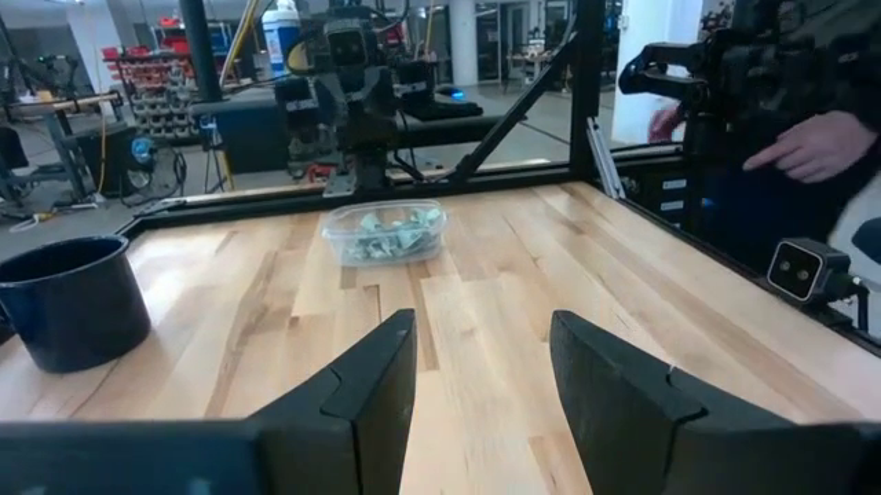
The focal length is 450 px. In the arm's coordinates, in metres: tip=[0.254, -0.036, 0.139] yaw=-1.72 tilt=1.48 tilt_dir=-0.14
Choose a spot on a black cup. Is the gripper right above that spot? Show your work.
Black cup: at (69, 303)
Spot straight below the gripper: below the image
Gap right in the image ≈ -0.327 m
Gap up in the image ≈ 0.216 m
Image right, in the arm's axes = (cos(yaw), sin(yaw)) = (cos(-1.72), sin(-1.72)) = (-0.149, -0.989)
Image up, in the arm's axes = (-sin(yaw), cos(yaw)) = (0.989, -0.149)
Move = gap right × image right + gap up × image up = -0.327 × (-0.149, -0.989) + 0.216 × (0.989, -0.149) = (0.262, 0.291) m
New position = tip + move = (0.254, -0.036) + (0.262, 0.291) = (0.516, 0.255) m
Distance to move = √(0.262² + 0.291²) = 0.392 m
Lined up (within 0.02 m)? 0.392 ≥ 0.02, so no
